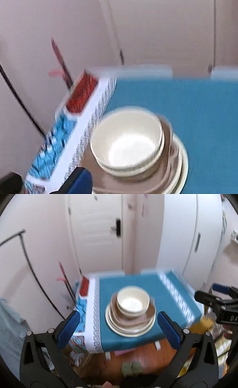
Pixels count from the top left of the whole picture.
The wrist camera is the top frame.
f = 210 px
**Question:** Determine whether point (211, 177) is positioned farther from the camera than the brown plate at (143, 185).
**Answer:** yes

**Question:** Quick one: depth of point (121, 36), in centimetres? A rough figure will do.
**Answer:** Point (121, 36) sits about 162 centimetres away.

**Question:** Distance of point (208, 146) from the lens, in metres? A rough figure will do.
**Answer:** Roughly 0.35 metres from the viewpoint.

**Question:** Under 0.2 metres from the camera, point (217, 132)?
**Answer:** no

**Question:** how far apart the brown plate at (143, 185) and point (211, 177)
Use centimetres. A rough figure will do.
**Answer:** Looks like 14 centimetres.

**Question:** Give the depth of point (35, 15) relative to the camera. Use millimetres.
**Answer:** It's roughly 985 millimetres from the lens.

